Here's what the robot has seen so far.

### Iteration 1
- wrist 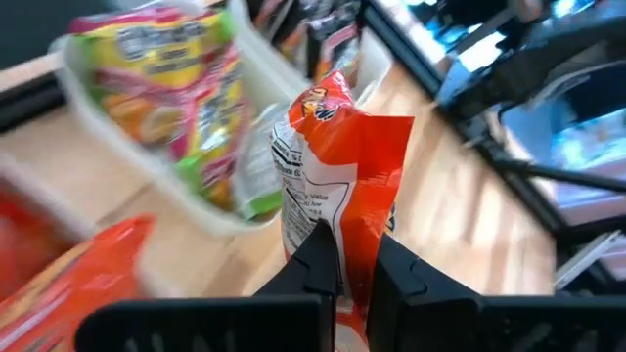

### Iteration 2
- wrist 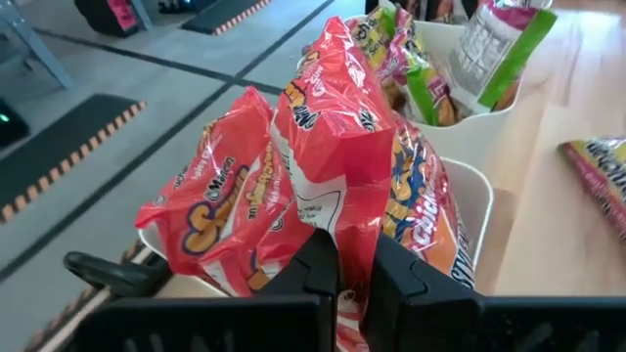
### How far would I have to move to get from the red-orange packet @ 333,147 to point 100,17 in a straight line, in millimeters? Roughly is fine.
roughly 3484 mm

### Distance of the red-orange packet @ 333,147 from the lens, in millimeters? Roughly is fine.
roughly 82 mm

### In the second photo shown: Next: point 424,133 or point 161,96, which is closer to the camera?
point 424,133

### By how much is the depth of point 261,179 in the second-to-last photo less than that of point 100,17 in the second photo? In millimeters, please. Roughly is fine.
2454 mm

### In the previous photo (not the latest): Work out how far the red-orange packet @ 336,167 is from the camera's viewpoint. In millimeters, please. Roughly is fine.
roughly 88 mm

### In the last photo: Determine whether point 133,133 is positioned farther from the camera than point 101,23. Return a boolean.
false

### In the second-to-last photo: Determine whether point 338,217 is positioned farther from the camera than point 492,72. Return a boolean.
false

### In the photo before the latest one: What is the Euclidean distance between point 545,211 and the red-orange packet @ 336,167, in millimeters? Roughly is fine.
roughly 801 mm

